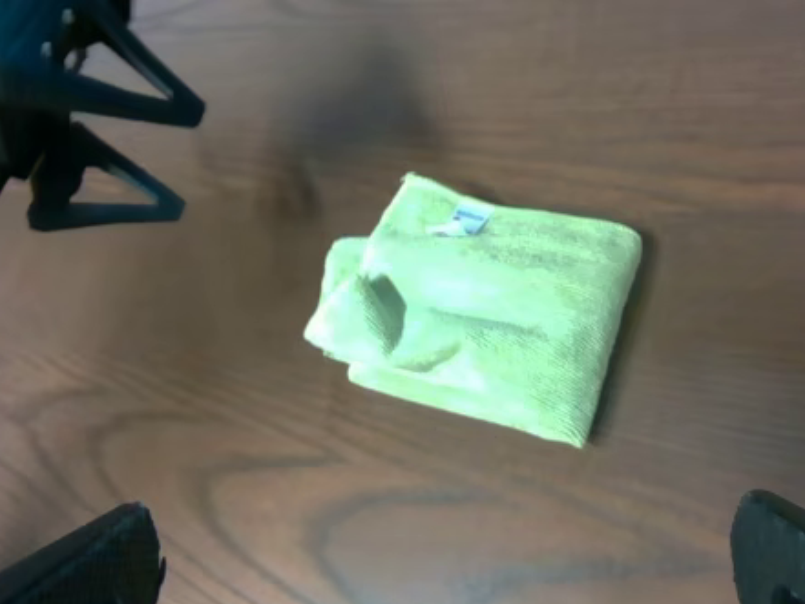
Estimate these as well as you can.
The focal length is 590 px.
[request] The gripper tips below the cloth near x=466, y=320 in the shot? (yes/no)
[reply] yes
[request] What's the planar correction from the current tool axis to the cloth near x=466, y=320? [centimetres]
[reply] 1.6 to the right, 4.7 down
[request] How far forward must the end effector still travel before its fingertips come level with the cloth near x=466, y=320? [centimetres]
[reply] 19.3
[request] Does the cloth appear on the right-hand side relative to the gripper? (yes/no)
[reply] yes
